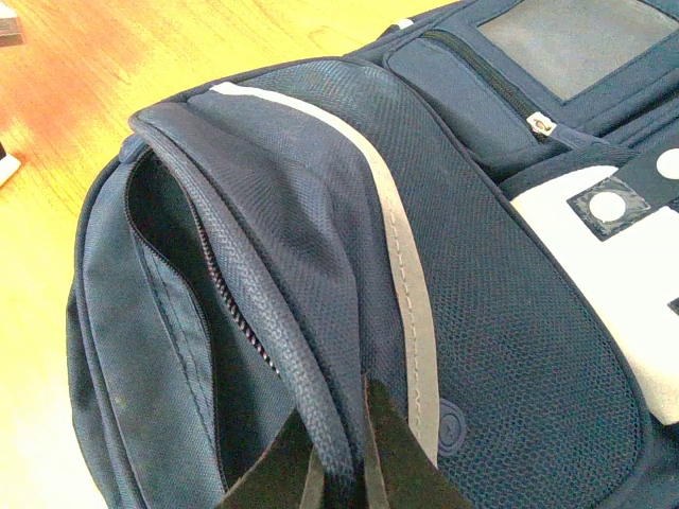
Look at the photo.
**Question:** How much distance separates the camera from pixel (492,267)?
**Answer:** ~6.6 inches

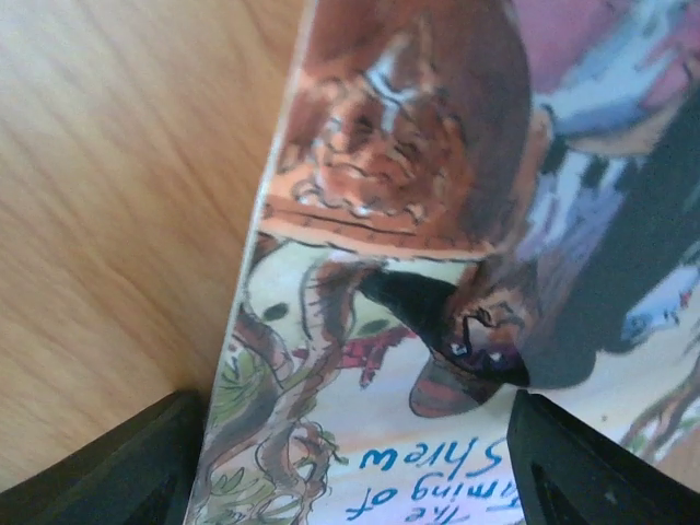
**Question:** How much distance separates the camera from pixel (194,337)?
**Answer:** ~3.4 inches

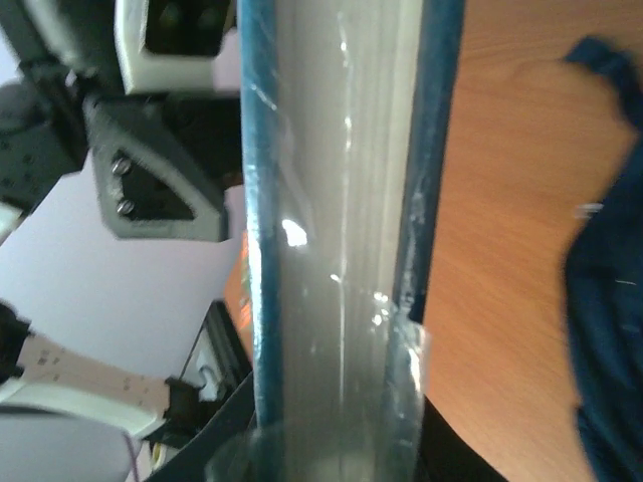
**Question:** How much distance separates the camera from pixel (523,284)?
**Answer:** ~12.4 inches

